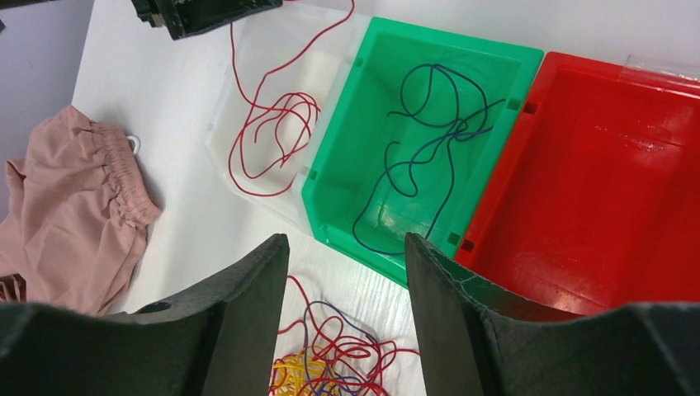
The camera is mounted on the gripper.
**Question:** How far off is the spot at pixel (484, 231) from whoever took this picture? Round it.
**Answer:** approximately 21 cm

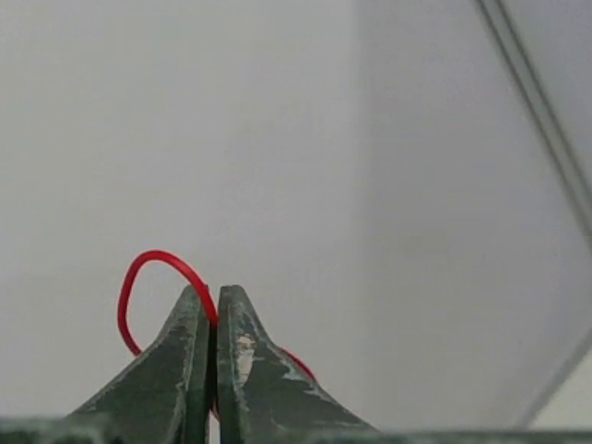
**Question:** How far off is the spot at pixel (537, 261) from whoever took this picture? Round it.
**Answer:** approximately 103 cm

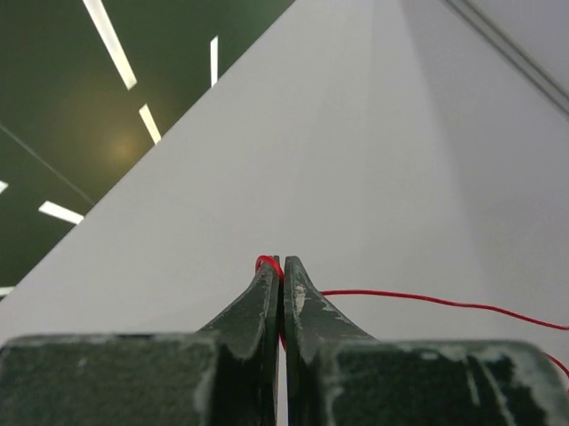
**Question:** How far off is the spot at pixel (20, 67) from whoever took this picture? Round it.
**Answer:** approximately 163 cm

